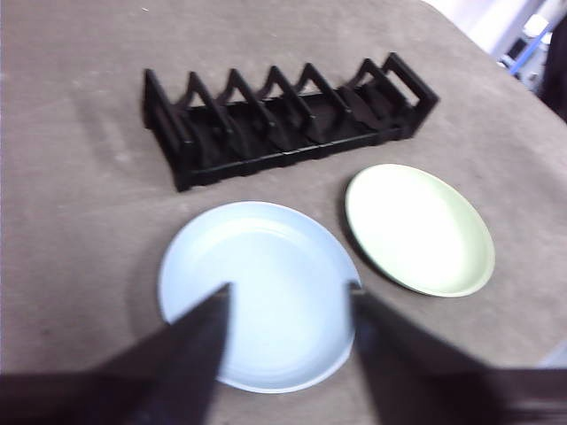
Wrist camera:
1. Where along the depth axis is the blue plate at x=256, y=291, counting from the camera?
About 0.407 m.
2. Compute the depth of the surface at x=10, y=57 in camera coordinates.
About 0.494 m.
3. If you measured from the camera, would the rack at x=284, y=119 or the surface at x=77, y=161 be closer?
The surface at x=77, y=161.
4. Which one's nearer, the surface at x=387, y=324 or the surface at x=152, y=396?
The surface at x=152, y=396.
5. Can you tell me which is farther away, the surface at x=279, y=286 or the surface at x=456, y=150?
The surface at x=456, y=150.
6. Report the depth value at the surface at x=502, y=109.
About 0.807 m.
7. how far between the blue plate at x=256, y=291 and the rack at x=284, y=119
About 0.261 m.
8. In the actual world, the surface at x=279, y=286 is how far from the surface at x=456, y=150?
About 0.424 m.
